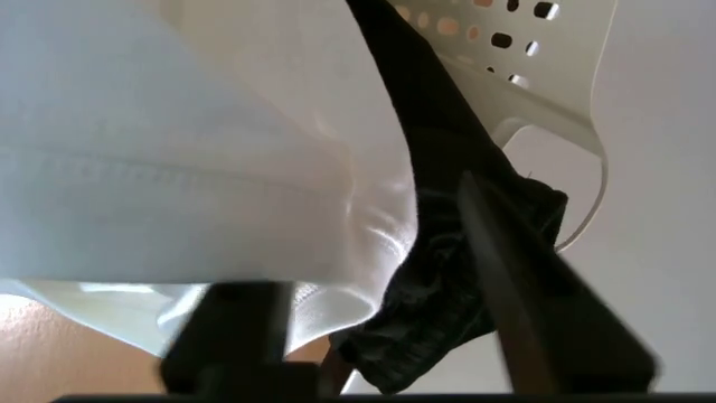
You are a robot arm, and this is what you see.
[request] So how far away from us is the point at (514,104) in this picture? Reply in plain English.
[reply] In camera coordinates, the point at (514,104) has a depth of 39.7cm.
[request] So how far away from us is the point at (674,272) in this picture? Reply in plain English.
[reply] In camera coordinates, the point at (674,272) has a depth of 58.1cm.
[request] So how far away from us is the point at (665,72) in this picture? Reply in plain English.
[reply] In camera coordinates, the point at (665,72) has a depth of 62.0cm.
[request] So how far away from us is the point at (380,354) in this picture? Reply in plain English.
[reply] In camera coordinates, the point at (380,354) has a depth of 28.7cm.
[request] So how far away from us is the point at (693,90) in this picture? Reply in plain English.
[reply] In camera coordinates, the point at (693,90) has a depth of 60.5cm.
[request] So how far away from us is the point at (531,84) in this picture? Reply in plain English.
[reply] In camera coordinates, the point at (531,84) has a depth of 38.9cm.
